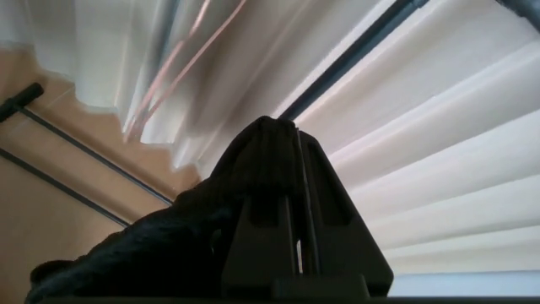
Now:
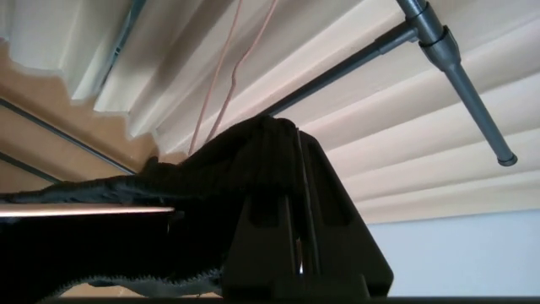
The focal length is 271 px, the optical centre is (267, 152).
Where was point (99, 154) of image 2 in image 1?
[143, 185]
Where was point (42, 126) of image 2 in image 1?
[95, 158]
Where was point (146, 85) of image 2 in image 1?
[185, 116]
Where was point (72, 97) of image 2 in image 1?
[123, 131]
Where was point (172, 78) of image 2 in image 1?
[206, 104]
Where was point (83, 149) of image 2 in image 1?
[128, 179]
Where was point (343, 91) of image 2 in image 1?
[389, 102]
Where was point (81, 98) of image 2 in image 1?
[129, 131]
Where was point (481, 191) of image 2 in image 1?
out of view
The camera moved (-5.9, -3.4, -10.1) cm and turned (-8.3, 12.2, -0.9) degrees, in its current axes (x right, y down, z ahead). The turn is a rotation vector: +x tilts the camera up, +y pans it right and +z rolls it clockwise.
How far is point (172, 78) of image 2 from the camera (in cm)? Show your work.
Same point in image 1: (206, 104)
Lens distortion: small
Corrected for the turn = (206, 104) rotated by (8.3, -12.2, 0.9) degrees = (139, 55)
Shift in x = 139 - 172 = -33 px
Pixels from centre = 139 - 267 = -128 px
Depth = (focal length × move right - pixels from centre × move ahead) / shift = (271 × (-5.9) - (-128) × (-10.1)) / (-33) = (-1598.9 - 1292.8) / (-33) = -2891.7 / (-33) = 87.6 cm
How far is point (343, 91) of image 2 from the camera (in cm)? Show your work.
Same point in image 1: (389, 102)
Lens distortion: small
Corrected for the turn = (389, 102) rotated by (8.3, -12.2, 0.9) degrees = (329, 66)
Shift in y = 66 - 91 = -25 px
Pixels from centre = 66 - 152 = -86 px
Depth = (focal length × move down - pixels from centre × move ahead) / shift = (271 × (-3.4) - (-86) × (-10.1)) / (-25) = (-921.4 - 868.6) / (-25) = -1790 / (-25) = 71.6 cm
